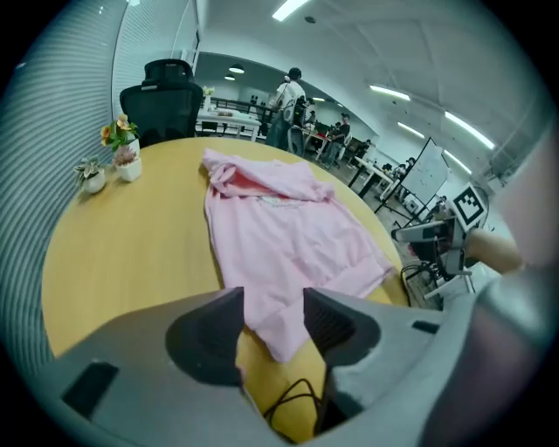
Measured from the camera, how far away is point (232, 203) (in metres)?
0.250

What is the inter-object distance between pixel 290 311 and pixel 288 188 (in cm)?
27.7

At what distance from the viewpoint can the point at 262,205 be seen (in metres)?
0.278

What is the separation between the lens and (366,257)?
0.239 meters

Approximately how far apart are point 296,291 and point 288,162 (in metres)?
0.536

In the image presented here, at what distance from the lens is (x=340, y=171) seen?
12.974 feet

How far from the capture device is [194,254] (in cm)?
16.6

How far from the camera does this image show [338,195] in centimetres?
46.3

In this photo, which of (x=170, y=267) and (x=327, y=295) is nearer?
(x=327, y=295)

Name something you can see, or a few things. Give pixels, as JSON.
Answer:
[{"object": "black chair", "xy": [167, 92]}]

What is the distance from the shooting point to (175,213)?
0.202m

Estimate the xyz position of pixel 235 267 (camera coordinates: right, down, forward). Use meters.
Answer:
(-0.053, 0.056, 0.158)

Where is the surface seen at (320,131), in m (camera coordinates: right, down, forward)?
(1.397, -2.997, 3.662)

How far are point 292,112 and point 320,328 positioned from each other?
2.093 meters

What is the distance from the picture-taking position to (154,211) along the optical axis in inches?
7.38

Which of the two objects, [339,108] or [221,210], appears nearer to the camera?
[221,210]

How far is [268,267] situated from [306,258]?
64 millimetres

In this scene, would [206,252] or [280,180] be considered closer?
[206,252]
